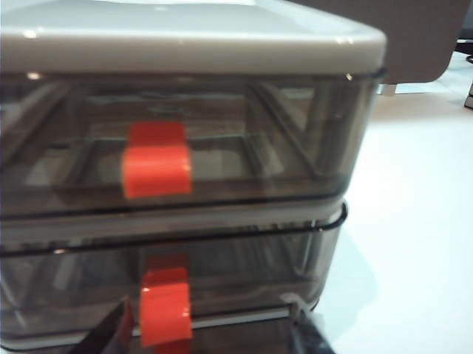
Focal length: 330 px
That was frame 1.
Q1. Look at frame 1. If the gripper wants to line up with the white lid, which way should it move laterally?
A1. Left.

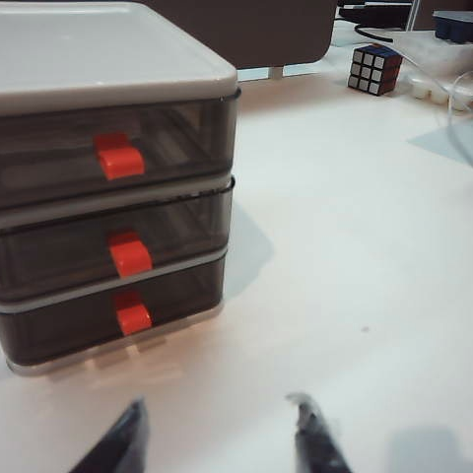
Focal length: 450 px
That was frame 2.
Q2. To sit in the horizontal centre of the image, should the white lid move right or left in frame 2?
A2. Right.

